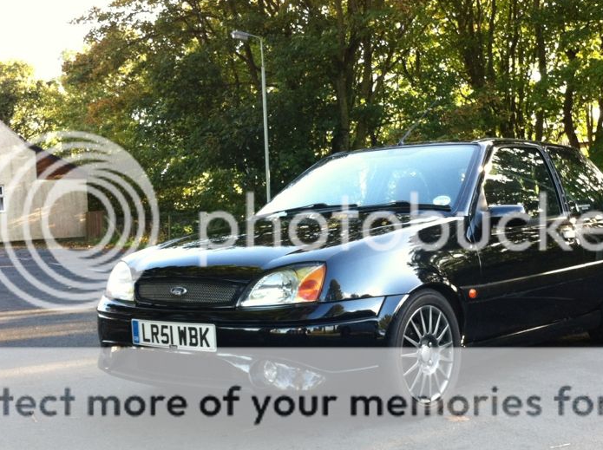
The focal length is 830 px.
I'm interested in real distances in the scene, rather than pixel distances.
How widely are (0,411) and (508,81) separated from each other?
24.5 metres

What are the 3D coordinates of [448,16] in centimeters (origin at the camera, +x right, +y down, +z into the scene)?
(507, -718, 2865)

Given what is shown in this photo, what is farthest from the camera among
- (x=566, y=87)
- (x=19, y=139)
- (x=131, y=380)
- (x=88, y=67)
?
(x=19, y=139)

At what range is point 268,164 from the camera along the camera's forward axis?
93.6 ft

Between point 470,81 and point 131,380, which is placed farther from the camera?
point 470,81

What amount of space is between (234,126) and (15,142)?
1436cm

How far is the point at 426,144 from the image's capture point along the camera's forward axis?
5.97 meters

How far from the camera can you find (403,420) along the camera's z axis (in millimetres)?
4524

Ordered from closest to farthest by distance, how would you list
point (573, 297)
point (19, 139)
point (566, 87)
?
point (573, 297) < point (566, 87) < point (19, 139)

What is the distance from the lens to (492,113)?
27.0 meters

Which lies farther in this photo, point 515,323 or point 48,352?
point 48,352

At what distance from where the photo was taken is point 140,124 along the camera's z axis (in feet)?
104

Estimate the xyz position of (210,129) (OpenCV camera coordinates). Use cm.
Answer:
(-323, -338, 2965)

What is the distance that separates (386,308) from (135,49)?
1065 inches

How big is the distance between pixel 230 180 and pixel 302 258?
2643cm

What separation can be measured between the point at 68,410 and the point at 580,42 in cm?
2295

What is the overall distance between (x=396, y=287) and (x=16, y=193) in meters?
37.5

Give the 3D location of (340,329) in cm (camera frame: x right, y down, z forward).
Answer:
(20, 52, 415)

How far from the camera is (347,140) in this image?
92.6 feet

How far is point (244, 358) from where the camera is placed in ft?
13.7

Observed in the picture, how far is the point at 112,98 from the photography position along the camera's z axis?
3160cm

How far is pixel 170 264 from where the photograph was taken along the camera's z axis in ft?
15.1

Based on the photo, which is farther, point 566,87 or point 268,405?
point 566,87
